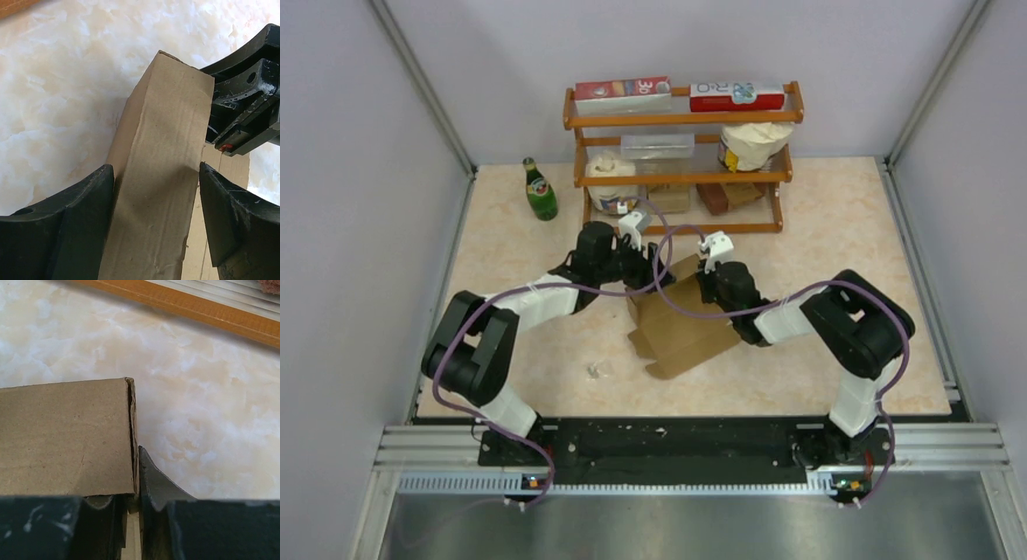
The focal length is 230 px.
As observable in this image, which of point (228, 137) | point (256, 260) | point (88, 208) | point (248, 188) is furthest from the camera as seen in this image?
point (248, 188)

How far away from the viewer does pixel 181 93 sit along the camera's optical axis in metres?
0.16

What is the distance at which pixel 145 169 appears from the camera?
14.5 centimetres

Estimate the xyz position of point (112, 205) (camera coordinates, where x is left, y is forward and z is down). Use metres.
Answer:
(0.017, 0.140, 0.040)

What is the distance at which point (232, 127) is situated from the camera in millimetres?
179

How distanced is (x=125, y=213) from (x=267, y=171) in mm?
273

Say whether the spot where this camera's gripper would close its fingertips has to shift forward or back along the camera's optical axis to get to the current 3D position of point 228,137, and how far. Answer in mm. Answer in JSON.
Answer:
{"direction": "forward", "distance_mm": 40}

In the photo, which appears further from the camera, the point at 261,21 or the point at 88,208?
the point at 261,21

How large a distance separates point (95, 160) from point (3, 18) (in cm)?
15.5

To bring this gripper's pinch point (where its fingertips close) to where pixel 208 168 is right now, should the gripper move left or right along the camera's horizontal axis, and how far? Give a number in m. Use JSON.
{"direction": "right", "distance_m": 0.030}

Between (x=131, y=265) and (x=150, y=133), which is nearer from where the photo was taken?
(x=131, y=265)

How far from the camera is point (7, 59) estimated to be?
0.688 ft

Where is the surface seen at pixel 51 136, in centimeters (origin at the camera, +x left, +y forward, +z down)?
(8.1, 21.4, -0.3)

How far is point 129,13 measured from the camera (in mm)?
270

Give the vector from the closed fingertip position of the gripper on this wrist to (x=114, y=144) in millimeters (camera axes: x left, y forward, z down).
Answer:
(34, 70, -15)

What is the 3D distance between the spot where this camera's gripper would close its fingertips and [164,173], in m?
0.006

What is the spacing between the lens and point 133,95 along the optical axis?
0.21m

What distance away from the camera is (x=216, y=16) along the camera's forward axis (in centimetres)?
33.1

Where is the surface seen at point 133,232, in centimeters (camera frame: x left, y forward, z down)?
(0.3, 13.3, 5.4)

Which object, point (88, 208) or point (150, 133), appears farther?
point (150, 133)

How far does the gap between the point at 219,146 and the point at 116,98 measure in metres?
0.12

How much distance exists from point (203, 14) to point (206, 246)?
1.019 ft

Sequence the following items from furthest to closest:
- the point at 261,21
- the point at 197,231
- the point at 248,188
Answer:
the point at 261,21 > the point at 248,188 > the point at 197,231

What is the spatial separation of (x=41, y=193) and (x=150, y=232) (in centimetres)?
11.5

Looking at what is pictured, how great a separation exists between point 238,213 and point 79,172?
0.561ft

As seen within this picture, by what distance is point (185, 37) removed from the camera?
0.30 m

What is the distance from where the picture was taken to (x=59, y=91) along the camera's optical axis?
22.4 centimetres
